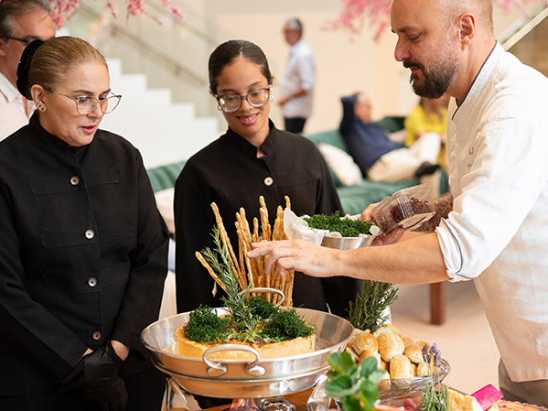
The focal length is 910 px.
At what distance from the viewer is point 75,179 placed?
7.19ft

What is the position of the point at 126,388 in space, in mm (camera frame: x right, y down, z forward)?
(-372, 463, 2320)

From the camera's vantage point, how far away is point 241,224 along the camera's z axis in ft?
6.10

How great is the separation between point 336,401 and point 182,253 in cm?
89

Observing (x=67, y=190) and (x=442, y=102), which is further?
(x=442, y=102)

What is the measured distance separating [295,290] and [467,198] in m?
0.95

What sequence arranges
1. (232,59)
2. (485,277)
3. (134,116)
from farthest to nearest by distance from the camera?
(134,116) → (232,59) → (485,277)

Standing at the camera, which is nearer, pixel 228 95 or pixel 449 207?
pixel 449 207

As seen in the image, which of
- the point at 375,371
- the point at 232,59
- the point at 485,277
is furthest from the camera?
the point at 232,59

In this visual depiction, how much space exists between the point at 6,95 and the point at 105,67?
1.13 m

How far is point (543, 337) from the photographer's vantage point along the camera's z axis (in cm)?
188

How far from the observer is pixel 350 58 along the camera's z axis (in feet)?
44.3

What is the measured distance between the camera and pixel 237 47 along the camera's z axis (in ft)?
8.02

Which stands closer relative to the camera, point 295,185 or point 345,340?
point 345,340

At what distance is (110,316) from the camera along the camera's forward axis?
224 centimetres

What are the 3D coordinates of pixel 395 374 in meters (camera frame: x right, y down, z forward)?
(0.26, 0.36, 1.90)

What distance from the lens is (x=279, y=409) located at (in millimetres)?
1921

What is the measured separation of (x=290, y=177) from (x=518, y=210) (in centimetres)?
103

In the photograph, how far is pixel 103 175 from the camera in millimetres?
2249

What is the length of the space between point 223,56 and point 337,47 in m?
11.2

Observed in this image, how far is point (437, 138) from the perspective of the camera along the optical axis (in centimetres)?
730

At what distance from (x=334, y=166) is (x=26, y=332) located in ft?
16.8

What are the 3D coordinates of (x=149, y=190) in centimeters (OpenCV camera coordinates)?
(-32, -4, 240)
